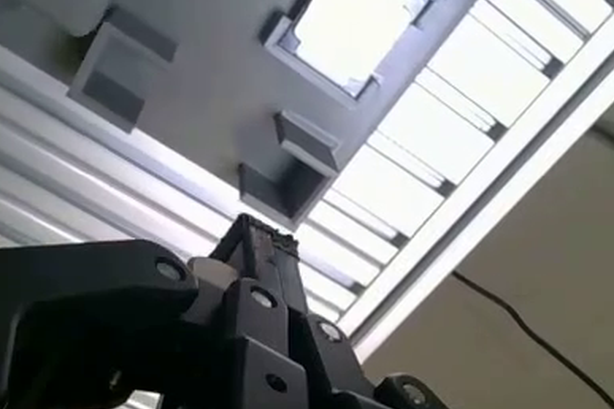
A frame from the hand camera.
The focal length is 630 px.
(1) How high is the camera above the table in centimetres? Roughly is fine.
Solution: 32
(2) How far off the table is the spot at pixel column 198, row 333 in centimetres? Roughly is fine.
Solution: 23
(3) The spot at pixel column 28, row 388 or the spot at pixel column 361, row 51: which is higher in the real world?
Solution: spot at pixel column 28, row 388
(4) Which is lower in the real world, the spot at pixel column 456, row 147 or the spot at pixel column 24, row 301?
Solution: spot at pixel column 456, row 147
